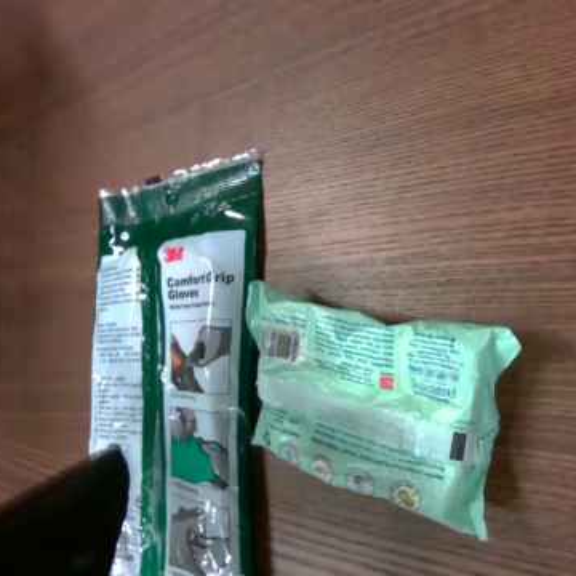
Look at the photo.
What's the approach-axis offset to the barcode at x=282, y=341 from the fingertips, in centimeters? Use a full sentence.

The approach-axis offset between the TCP and the barcode at x=282, y=341 is 12.9 centimetres.

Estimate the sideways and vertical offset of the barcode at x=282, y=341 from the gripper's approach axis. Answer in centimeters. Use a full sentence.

The sideways and vertical offset from the gripper's axis to the barcode at x=282, y=341 is 3.9 centimetres to the left and 4.7 centimetres down.

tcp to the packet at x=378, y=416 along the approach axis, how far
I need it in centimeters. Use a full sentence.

For the fingertips to be even with the packet at x=378, y=416, the arm must advance 9.3 centimetres.

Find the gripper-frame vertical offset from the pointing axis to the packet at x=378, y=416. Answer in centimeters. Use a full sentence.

For the arm to point straight at the packet at x=378, y=416, its up/down shift in the gripper frame is 6.0 centimetres down.

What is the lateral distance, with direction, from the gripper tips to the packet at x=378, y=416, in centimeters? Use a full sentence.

With respect to the gripper tips, the lateral displacement of the packet at x=378, y=416 is 0.4 centimetres to the right.

